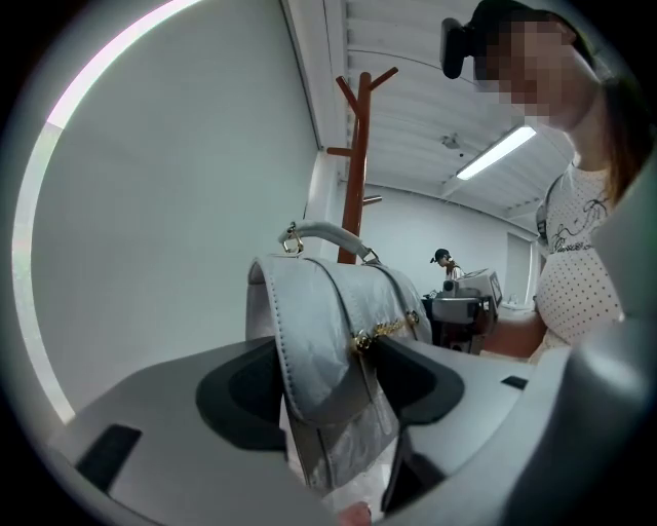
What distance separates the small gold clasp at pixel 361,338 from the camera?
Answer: It's 10.4 cm away.
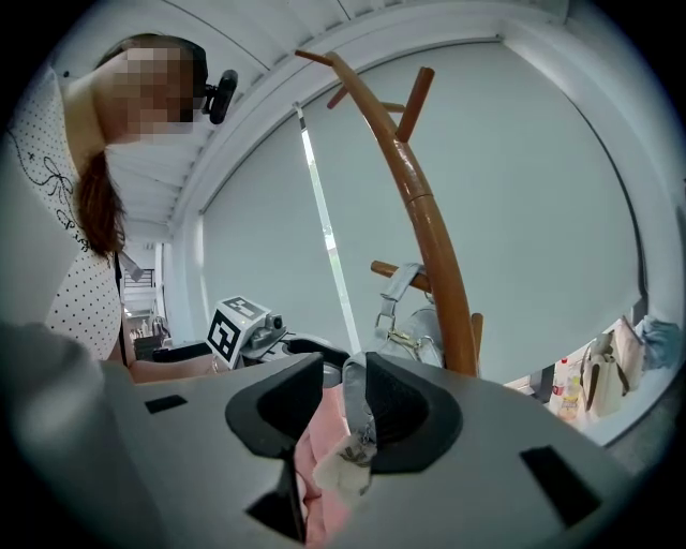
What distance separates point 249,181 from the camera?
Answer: It's 111.2 cm away.
